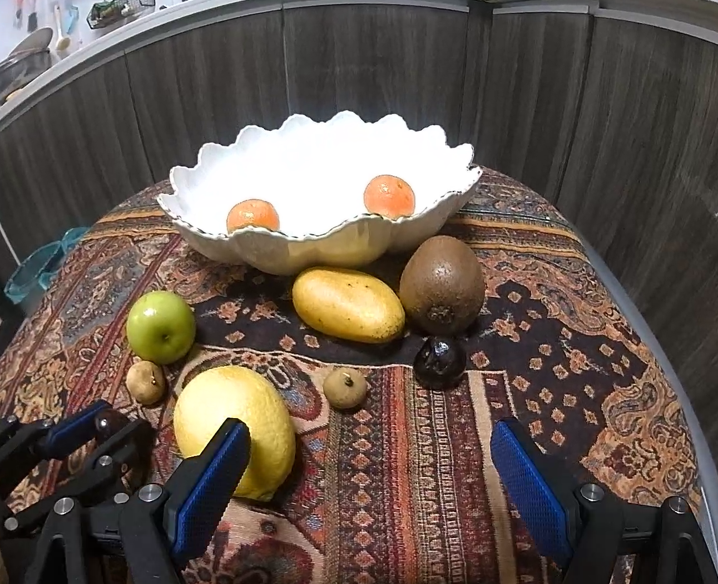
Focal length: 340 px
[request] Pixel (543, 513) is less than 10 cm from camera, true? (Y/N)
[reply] Y.
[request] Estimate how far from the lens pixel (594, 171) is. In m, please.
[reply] Roughly 0.349 m.
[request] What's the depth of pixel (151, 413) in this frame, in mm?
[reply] Roughly 173 mm.
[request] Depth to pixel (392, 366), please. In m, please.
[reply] Roughly 0.199 m.
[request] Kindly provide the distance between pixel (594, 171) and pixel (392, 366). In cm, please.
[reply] Roughly 38.0 cm.
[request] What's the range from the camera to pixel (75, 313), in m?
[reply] Roughly 0.240 m.
